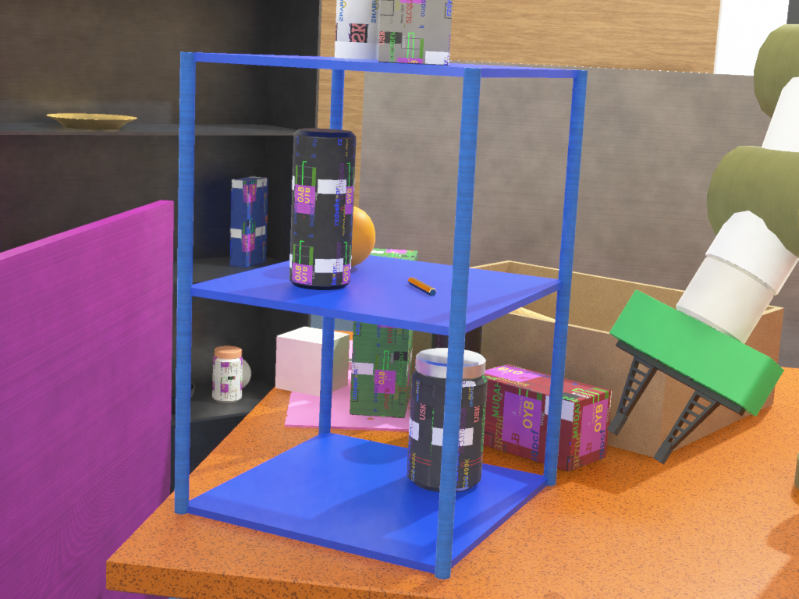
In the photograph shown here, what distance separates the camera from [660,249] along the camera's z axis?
1.967m

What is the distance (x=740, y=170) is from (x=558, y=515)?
346 millimetres

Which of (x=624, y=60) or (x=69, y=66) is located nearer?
(x=69, y=66)

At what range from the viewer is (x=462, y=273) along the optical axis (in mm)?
922

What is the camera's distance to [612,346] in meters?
1.301

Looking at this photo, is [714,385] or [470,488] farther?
[470,488]

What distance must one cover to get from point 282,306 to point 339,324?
362.3 centimetres

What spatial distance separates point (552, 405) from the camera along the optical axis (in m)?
1.180

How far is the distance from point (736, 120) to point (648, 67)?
2697 millimetres

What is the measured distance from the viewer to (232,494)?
1.112 meters

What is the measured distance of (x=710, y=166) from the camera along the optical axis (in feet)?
6.334

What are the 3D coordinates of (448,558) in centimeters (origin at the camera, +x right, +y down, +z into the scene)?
(3.8, 20.2, 96.8)

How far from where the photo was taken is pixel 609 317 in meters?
1.635

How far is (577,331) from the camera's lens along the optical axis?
1.326 meters

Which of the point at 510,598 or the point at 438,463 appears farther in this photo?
the point at 438,463

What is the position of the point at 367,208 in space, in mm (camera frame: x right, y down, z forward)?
(-52, -149, 2026)

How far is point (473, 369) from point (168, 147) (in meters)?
1.531
